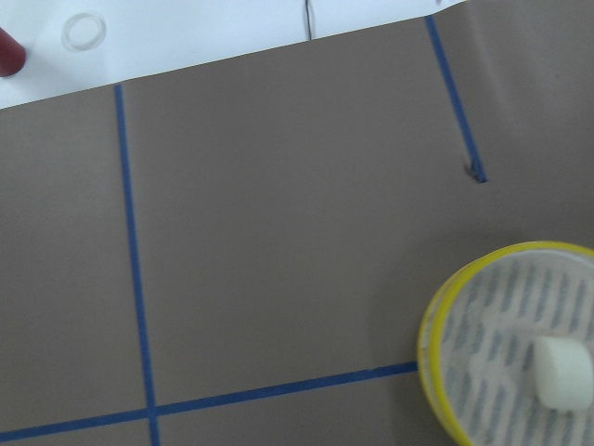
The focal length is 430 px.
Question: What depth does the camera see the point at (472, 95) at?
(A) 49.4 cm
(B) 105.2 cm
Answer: A

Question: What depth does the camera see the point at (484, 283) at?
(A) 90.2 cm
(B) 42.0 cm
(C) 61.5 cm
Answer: B

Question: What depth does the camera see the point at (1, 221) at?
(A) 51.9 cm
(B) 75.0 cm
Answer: A

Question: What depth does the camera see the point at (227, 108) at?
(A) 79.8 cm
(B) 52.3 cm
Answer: B

